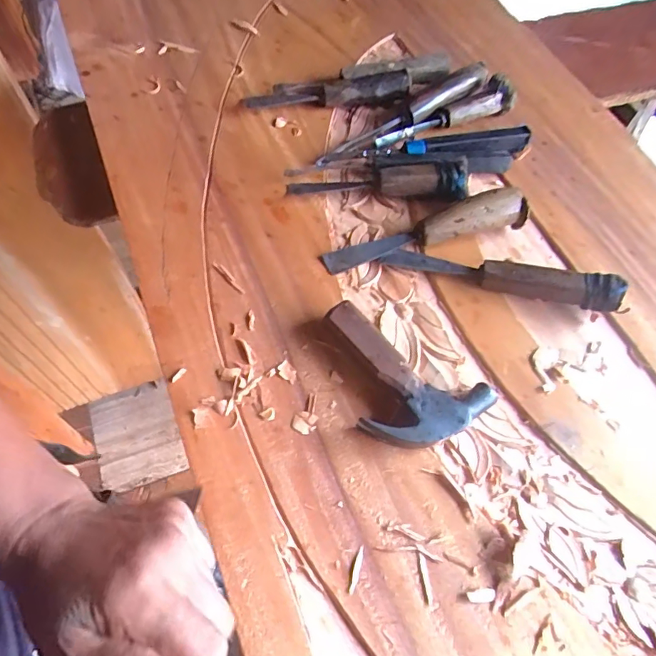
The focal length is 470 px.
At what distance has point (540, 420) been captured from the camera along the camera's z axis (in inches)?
15.83

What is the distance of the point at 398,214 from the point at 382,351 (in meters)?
0.178

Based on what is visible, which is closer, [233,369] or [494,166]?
[233,369]

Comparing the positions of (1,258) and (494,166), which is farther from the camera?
(1,258)

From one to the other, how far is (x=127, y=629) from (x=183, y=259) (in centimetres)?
31.2

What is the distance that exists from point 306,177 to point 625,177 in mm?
364

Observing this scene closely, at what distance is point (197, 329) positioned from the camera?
422mm

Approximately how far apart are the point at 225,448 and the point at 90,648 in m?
0.171

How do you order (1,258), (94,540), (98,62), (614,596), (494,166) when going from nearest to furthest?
(94,540), (614,596), (494,166), (98,62), (1,258)

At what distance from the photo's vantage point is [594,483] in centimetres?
38.1

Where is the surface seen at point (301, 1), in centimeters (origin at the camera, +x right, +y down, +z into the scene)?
(-3.7, -45.4, 65.3)

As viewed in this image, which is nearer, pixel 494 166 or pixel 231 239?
pixel 231 239

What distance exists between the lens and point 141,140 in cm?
52.4

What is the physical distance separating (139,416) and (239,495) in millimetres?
1043

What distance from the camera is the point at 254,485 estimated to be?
0.366 meters

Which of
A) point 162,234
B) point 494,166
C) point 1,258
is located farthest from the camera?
point 1,258

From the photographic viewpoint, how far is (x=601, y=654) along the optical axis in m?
0.328

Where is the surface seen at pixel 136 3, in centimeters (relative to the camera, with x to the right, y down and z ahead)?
(-25.6, -43.3, 62.6)

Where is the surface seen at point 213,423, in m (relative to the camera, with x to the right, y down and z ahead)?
(-0.094, 0.078, 0.383)

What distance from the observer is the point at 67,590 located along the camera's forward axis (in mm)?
230

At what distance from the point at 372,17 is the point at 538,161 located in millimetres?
333

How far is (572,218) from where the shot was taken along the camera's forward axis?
0.507 metres

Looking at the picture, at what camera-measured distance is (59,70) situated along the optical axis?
2.963ft
